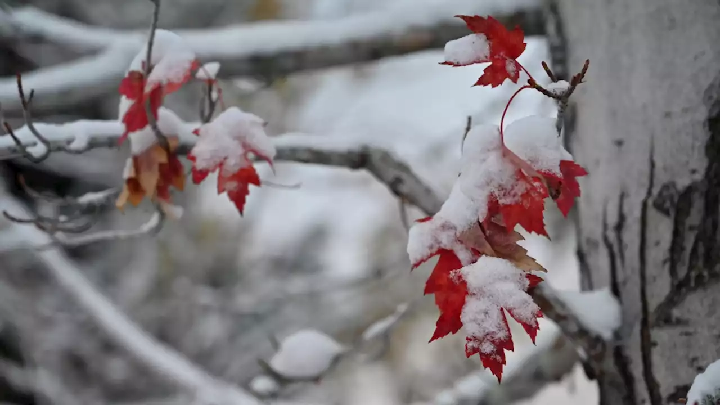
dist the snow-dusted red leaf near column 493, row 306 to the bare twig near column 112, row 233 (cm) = 39.1
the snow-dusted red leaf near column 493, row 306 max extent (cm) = 5.8
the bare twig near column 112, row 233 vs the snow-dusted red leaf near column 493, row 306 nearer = snow-dusted red leaf
